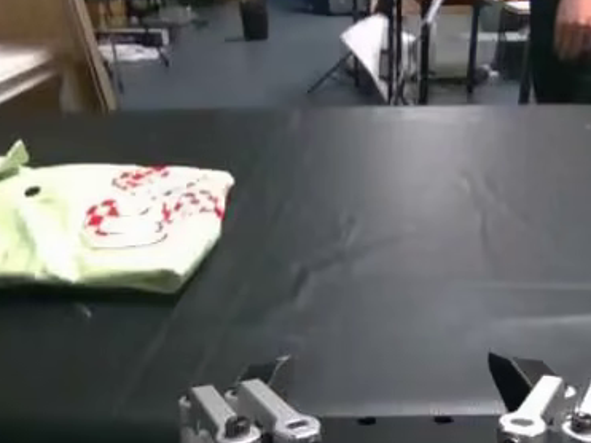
### What's the depth to point (3, 373)? I need it in millimetres. Roughly is fine.
371 mm.

### For this image, determine the depth of point (29, 192). I need it in millimetres. Roughly is fine.
523 mm.

### So how much further back is point (459, 50) than point (489, 309), then? I need it in millimetres. Roughly is fine.
3636 mm.

### Which is nearer to us in this shot, point (510, 69) or point (370, 403)?
Point (370, 403).

### Estimate how far from the lens point (123, 429) is. I need it in millimetres. Roughly is fine.
322 mm.

### how far point (459, 50) from point (123, 429)
I need it in millimetres. Roughly is fine.
4203 mm.

### Let me check the distance from point (370, 403) to point (3, 373). I need it in millimetres. Roughly is fine.
244 mm.

